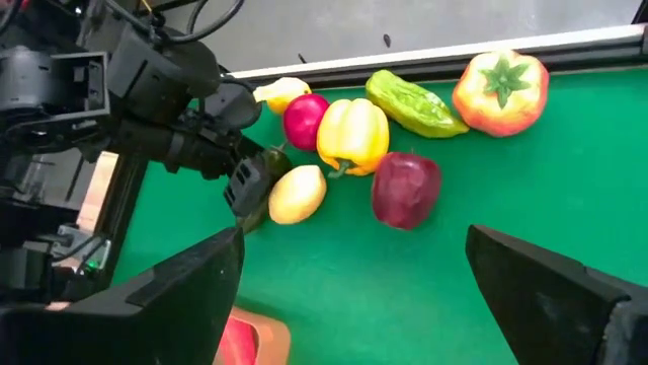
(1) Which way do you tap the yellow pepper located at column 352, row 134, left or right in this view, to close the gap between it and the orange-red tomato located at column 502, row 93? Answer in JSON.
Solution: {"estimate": "right"}
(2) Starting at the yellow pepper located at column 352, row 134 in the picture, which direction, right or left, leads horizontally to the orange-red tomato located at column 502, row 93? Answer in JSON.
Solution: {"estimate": "right"}
